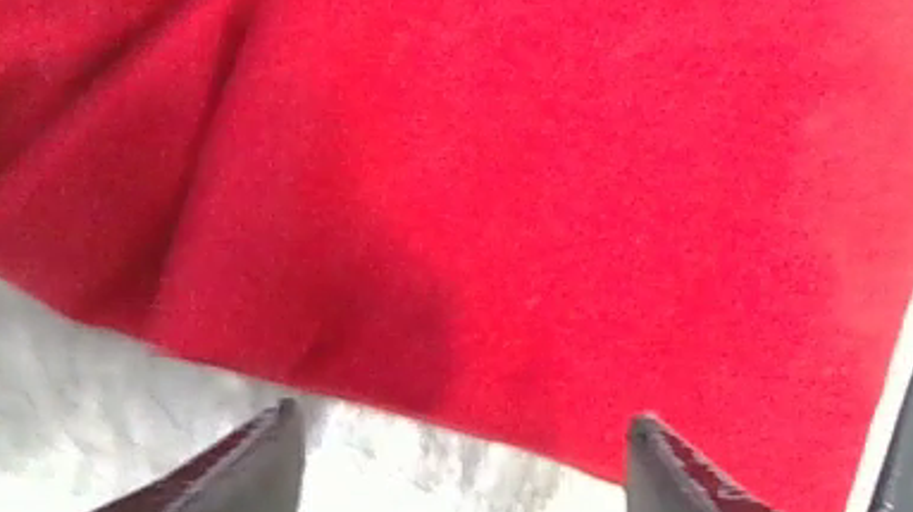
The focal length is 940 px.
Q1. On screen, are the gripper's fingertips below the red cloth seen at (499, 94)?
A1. Yes.

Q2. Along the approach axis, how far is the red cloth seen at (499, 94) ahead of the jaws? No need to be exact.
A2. Along where the gripper points, the separation between its tips and the red cloth is 8 cm.

